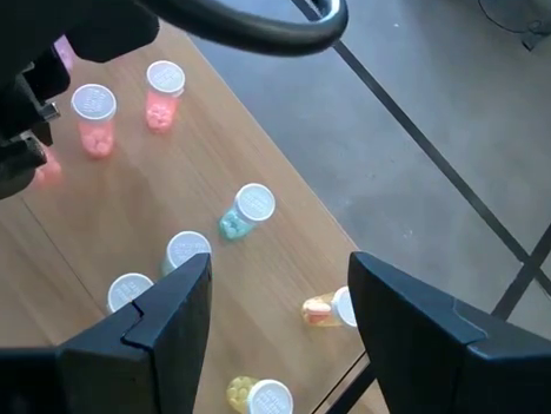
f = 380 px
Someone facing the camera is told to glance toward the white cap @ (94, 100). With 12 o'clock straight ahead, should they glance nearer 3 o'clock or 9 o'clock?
3 o'clock
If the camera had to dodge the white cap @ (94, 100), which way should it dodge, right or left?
right
